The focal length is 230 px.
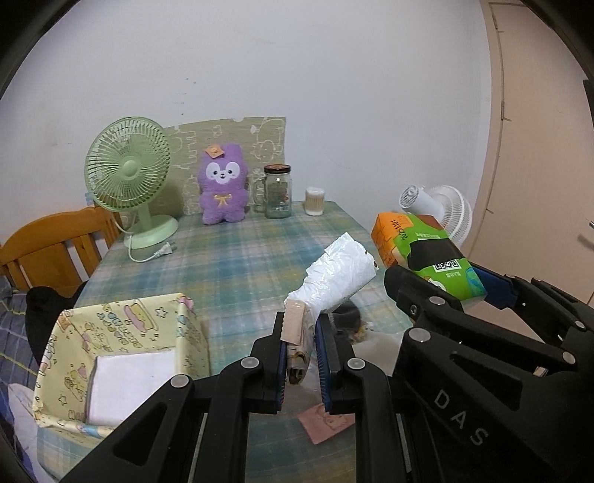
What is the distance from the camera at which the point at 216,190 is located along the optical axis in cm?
54.8

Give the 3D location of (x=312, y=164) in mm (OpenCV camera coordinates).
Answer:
(42, -305, 685)

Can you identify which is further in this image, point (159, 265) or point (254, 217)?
point (254, 217)

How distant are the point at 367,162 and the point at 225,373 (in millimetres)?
808

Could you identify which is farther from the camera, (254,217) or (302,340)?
(254,217)

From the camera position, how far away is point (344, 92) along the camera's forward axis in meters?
0.570

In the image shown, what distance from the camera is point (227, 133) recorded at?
559 millimetres

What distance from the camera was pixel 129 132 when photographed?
31.8 centimetres

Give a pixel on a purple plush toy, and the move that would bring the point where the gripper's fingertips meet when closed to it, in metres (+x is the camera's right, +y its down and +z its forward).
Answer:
[222, 185], offset (-0.199, -0.228, 0.416)

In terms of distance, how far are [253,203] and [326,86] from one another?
0.443 meters

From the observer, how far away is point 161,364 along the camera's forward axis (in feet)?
0.752

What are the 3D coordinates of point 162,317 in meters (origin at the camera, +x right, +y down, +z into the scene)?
(-0.156, 0.065, 0.220)

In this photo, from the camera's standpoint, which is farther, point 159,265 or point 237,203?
point 237,203

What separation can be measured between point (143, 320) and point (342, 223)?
0.523 m

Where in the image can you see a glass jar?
(277, 193)

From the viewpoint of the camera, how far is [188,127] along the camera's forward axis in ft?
1.672

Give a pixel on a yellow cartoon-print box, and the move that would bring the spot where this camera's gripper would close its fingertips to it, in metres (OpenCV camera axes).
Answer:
(121,349), offset (-0.236, 0.085, 0.088)

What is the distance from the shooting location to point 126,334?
0.212 metres

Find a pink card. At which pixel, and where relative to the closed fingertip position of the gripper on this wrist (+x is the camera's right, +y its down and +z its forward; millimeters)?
[325, 424], offset (27, 135, 61)

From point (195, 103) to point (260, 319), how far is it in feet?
1.946

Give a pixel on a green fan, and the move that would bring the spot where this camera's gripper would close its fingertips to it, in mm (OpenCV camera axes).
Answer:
(128,174), offset (-353, -211, 217)

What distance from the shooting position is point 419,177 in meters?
0.819
